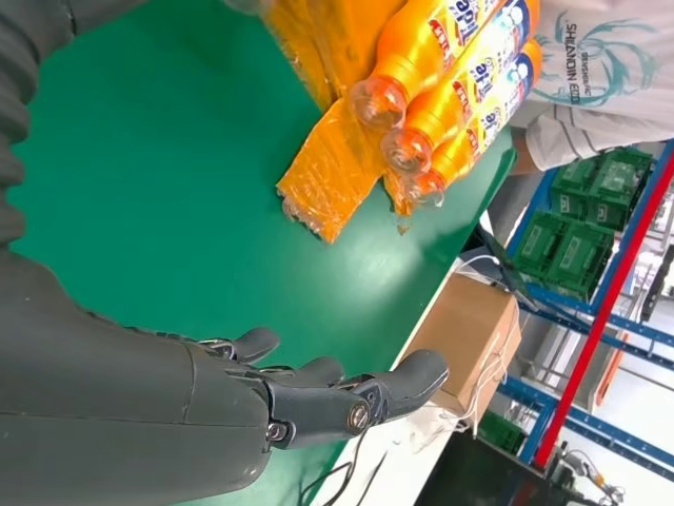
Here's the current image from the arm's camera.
Hey, which is nearer the camera, the surface at (112, 123) or the surface at (334, 45)?
surface at (112, 123)
Hey, which is nearer the camera, the surface at (302, 241) or the surface at (107, 183)?
surface at (107, 183)
Hey, which is nearer the camera, the surface at (363, 154) or the surface at (64, 144)?
surface at (64, 144)
